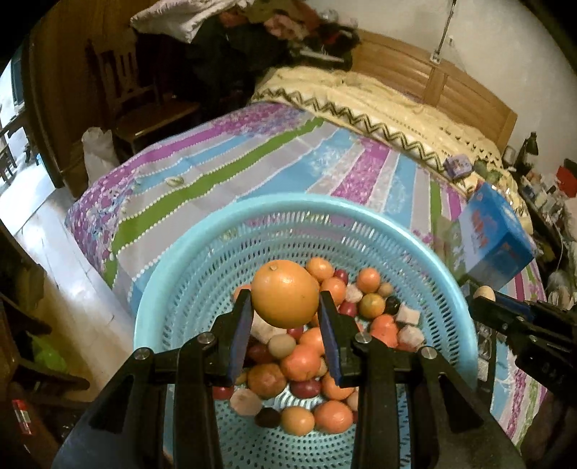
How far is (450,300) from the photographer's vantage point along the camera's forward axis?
217 mm

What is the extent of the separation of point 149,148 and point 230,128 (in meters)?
0.249

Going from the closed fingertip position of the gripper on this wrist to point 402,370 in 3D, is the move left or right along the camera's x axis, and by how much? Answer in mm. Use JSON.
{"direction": "right", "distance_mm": 40}

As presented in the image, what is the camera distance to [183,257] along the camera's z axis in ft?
0.631

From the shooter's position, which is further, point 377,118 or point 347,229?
point 377,118

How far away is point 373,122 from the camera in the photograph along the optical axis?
27.25 inches

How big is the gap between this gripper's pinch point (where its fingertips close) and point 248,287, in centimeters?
14.7

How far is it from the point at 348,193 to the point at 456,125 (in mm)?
1192

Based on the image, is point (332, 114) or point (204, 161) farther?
point (332, 114)

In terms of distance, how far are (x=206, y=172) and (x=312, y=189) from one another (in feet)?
0.739

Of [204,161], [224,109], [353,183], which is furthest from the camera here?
[224,109]

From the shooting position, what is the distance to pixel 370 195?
48.7cm

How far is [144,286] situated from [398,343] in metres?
0.339

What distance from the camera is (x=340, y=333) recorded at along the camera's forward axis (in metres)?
0.083

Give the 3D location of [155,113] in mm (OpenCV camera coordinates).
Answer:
(-645, -620, 806)

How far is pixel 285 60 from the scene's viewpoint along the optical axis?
1.051m

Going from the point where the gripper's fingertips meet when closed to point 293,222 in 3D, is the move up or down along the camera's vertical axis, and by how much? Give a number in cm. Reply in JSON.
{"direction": "up", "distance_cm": 5.8}

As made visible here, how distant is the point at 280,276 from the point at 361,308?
0.226 m

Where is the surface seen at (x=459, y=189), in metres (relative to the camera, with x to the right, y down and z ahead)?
(0.641, -0.190, 0.629)

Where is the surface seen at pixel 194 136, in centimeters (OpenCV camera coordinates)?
(-26.2, -29.3, 53.8)

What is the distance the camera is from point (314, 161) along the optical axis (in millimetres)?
526

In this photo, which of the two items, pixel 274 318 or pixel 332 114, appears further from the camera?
pixel 332 114

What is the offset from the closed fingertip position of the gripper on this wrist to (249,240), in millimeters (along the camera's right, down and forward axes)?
(-47, -36, 138)

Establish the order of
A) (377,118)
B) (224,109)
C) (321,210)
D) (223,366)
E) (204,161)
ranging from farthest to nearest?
(224,109), (377,118), (204,161), (321,210), (223,366)

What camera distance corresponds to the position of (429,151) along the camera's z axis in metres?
0.649

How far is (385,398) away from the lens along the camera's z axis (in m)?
0.047

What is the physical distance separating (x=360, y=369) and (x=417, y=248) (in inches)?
9.74
